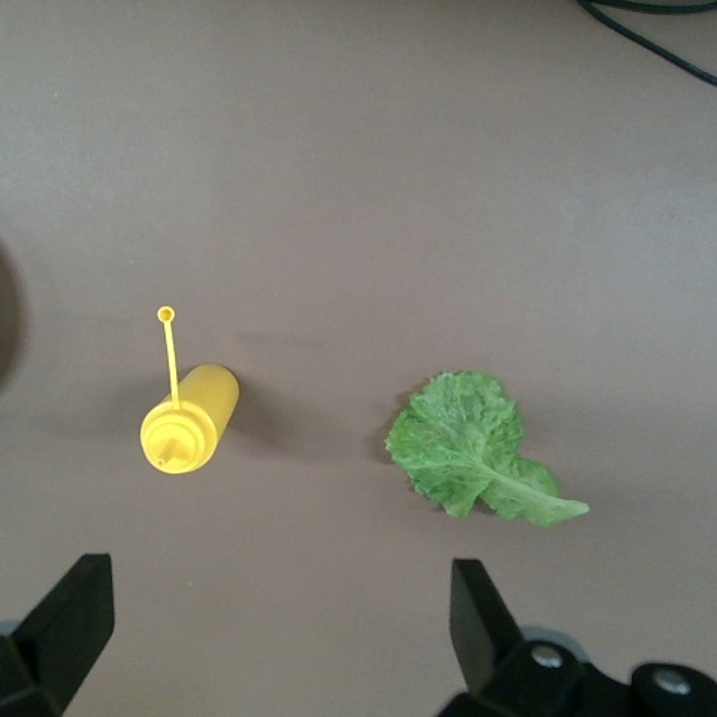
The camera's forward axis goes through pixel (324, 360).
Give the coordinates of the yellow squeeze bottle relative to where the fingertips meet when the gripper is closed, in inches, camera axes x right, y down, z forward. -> (-2.9, -0.7, 7.2)
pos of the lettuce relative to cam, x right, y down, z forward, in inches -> (4.3, 2.6, 19.0)
